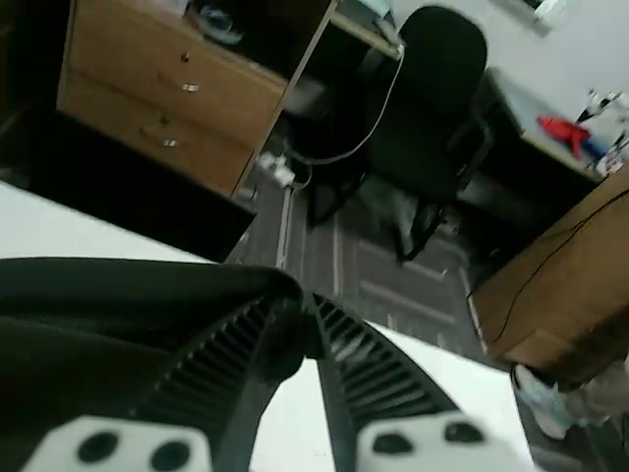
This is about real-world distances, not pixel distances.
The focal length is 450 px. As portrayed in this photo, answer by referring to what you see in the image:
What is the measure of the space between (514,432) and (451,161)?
1.488 m

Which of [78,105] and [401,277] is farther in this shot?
[401,277]

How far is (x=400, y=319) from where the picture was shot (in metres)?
1.707

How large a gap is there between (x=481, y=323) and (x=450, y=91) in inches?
39.68

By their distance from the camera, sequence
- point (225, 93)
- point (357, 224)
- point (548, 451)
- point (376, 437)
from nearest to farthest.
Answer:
1. point (376, 437)
2. point (225, 93)
3. point (548, 451)
4. point (357, 224)

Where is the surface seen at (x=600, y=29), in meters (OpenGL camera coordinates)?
(1.295, 0.905, -1.973)

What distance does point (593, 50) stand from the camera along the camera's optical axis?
2032 millimetres

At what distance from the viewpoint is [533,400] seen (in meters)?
1.730

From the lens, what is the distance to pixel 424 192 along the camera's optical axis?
1.644m

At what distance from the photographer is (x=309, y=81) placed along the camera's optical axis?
6.463ft

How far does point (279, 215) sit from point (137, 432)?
173.6cm

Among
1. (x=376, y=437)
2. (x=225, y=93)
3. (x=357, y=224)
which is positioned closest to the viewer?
(x=376, y=437)

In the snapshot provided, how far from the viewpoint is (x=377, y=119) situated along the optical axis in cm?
174.8

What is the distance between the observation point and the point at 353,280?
5.704 ft

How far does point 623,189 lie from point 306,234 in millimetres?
1130

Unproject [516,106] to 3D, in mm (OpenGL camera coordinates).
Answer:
(868, 528, -1879)

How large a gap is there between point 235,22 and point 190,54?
25.1 cm

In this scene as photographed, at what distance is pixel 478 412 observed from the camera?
518 millimetres

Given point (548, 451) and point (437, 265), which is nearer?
point (548, 451)

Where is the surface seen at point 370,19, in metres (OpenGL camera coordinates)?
(0.219, 0.776, -1.627)

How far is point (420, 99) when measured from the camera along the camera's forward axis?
197.5cm

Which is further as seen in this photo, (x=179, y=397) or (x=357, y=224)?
(x=357, y=224)

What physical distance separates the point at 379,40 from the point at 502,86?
0.801m
